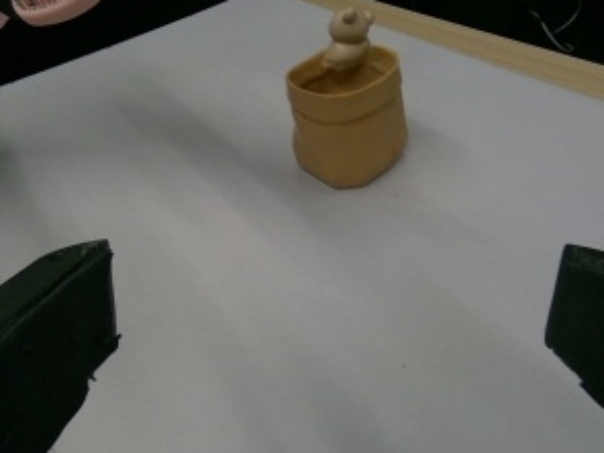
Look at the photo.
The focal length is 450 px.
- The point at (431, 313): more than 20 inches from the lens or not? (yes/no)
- no
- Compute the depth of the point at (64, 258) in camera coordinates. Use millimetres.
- About 78 millimetres from the camera.
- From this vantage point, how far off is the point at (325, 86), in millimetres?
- 326 millimetres from the camera.
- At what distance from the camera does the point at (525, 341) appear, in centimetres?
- That's 22.8 centimetres.
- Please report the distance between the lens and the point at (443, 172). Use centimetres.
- I'd estimate 32.5 centimetres.
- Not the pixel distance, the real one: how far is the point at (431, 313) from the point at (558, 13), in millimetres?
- 1558 millimetres
